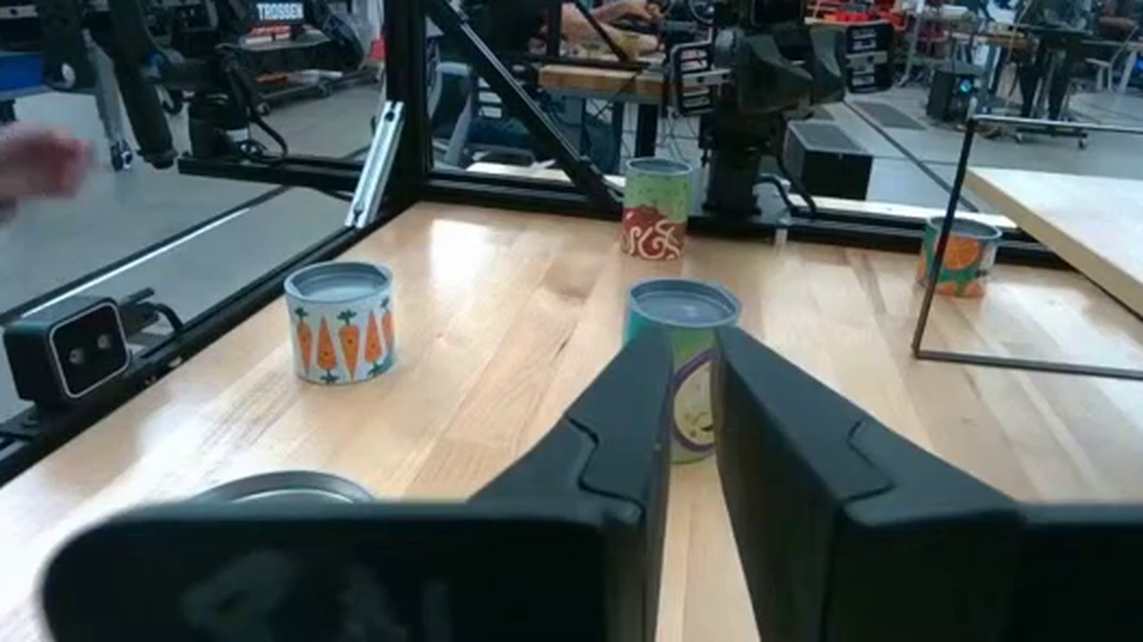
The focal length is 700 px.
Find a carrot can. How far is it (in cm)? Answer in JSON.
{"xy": [335, 291], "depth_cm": 44.0}
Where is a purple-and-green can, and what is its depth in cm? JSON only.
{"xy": [686, 306], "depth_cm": 38.6}
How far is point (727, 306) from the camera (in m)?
0.387
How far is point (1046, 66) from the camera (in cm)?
420.9
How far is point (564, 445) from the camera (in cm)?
6.9
